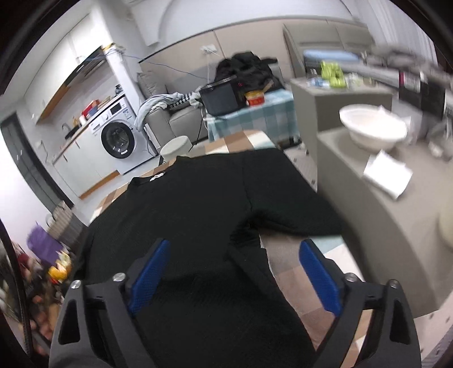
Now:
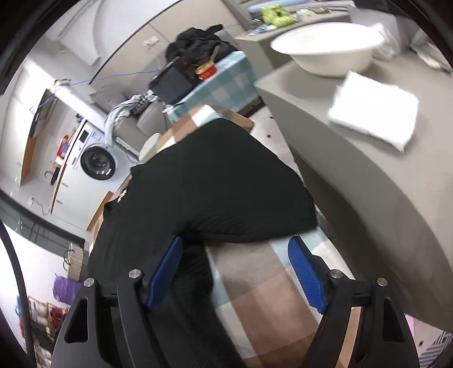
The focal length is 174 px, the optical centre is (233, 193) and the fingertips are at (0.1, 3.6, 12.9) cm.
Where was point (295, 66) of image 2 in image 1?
[345, 132]
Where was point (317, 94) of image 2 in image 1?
[357, 158]
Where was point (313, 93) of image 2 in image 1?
[355, 156]
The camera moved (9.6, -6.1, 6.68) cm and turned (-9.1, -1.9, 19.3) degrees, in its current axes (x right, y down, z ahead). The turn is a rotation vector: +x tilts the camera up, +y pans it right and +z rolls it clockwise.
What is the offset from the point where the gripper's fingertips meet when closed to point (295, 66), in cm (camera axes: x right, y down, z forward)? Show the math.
Match in image 1: (345, 132)
Lens distortion: too large to triangulate
Depth by eye ≈ 20.1 cm
Right of the camera ≈ 9.7 cm
Down from the camera ≈ -19.8 cm
Offset = (right, down, depth) − fingertips = (9.7, -19.8, 20.1) − (0.1, 3.6, 12.9) = (9.6, -23.4, 7.2) cm
Would the fingertips close on that exact spot? no
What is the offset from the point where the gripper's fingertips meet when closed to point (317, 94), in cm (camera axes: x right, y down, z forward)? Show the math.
Match in image 1: (357, 158)
Lens distortion: too large to triangulate
Depth by eye ≈ 15.7 cm
Right of the camera ≈ 9.7 cm
Down from the camera ≈ -11.4 cm
Offset = (right, down, depth) − fingertips = (9.7, -11.4, 15.7) − (0.1, 3.6, 12.9) = (9.6, -15.0, 2.8) cm
Would the fingertips close on that exact spot? no
